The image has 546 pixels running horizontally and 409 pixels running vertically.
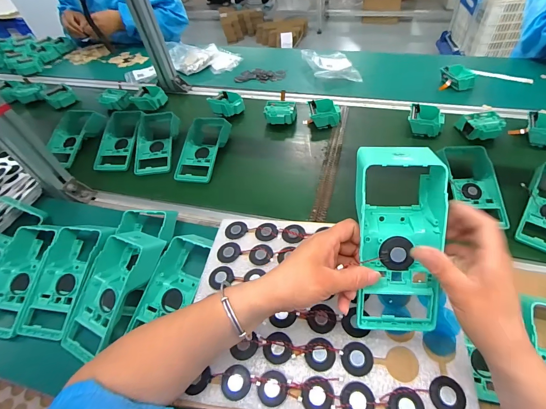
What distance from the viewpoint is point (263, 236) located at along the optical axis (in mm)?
453

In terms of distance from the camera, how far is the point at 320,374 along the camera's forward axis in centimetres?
32.8

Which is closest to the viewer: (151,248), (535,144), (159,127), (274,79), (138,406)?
(138,406)

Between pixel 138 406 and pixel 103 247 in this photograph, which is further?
pixel 103 247

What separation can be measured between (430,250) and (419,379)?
15.1cm

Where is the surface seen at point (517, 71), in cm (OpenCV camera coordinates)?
(77.7, -42.4, 90.4)

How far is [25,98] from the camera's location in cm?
108.7

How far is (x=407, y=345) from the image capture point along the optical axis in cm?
33.3

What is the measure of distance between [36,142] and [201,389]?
1.875ft

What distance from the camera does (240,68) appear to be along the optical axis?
104.0cm

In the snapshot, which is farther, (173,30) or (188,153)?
(173,30)

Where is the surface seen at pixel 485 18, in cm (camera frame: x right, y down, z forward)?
(147.7, -129.6, 198.4)

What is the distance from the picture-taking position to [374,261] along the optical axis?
307 millimetres

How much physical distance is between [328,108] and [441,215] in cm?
54.8

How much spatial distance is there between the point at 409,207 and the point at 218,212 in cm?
39.9

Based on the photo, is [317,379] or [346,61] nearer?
[317,379]

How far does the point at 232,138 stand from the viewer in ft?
2.487

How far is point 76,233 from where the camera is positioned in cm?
57.9

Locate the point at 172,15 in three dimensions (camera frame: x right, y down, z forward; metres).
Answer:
(-0.411, -0.780, 1.253)

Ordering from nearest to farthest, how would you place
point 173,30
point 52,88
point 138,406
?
point 138,406 < point 52,88 < point 173,30

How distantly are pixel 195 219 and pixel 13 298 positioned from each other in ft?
1.013

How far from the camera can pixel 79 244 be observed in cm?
58.1

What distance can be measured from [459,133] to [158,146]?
72.6 cm
